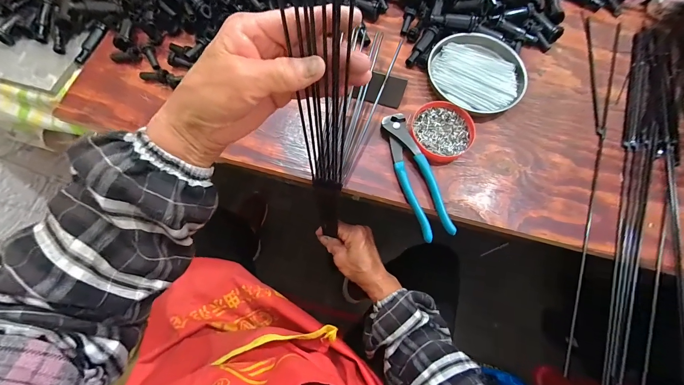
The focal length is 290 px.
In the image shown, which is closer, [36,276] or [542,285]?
[36,276]

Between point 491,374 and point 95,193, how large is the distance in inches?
46.47

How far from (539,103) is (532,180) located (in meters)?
0.128

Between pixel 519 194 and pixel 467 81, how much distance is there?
171mm

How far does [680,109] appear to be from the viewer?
416 millimetres

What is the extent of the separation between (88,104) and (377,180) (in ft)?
1.299

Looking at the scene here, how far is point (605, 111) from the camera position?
0.418 m

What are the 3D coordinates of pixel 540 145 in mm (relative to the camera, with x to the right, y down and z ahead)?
(268, -63, 393)

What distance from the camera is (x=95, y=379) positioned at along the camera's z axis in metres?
0.216

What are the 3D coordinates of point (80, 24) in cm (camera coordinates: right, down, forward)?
(-38.4, -24.6, 42.6)

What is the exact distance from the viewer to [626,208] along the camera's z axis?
362 mm

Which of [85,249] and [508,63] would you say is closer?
[85,249]

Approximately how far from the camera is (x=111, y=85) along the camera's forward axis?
0.406m

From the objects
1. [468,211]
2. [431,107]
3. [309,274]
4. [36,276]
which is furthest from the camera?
[309,274]

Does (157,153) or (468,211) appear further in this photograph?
(468,211)

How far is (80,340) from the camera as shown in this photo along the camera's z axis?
203 mm

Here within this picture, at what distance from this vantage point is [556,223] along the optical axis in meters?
0.348

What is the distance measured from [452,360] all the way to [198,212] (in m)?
0.317

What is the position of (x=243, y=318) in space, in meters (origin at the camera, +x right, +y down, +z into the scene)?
(-0.164, 0.210, 0.482)

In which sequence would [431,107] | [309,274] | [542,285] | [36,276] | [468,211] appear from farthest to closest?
[309,274] → [542,285] → [431,107] → [468,211] → [36,276]

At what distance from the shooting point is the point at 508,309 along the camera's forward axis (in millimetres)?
1047

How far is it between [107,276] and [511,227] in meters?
0.404

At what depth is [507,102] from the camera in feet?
1.302
